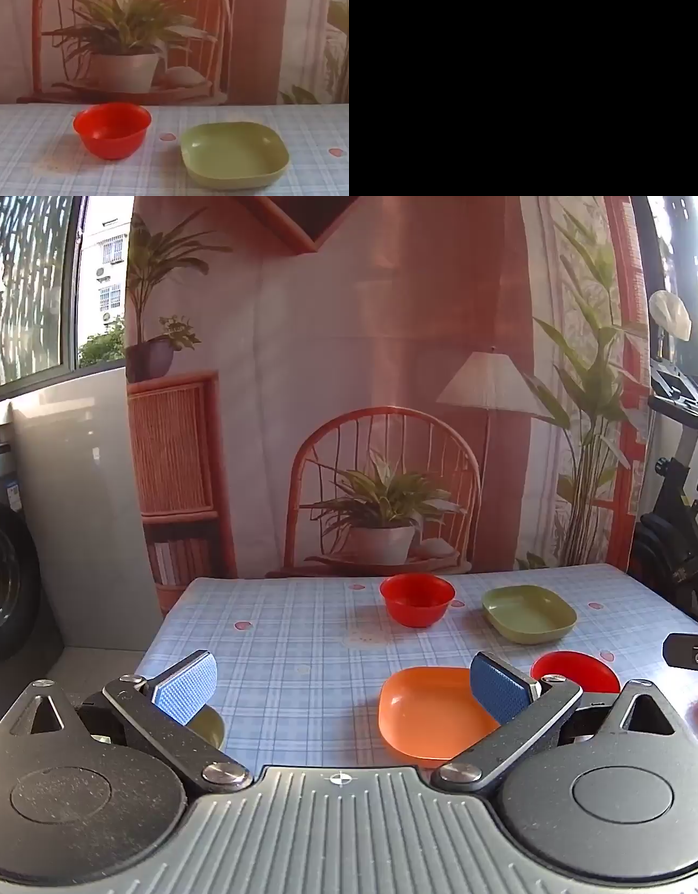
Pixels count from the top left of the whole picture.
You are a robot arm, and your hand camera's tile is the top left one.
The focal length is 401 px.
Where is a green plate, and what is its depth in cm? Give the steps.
Pixel: (235, 155)
Endpoints: (182, 158), (288, 153)
Size in pixels = √((288 − 182)² + (158 − 153)²) = 106 px
True size ≈ 15.5 cm
Depth = focal length × true size ÷ size in pixels = 401 × 15.5 ÷ 106 = 58.6 cm
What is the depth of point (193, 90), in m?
0.878
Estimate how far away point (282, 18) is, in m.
0.805
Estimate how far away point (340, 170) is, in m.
0.571
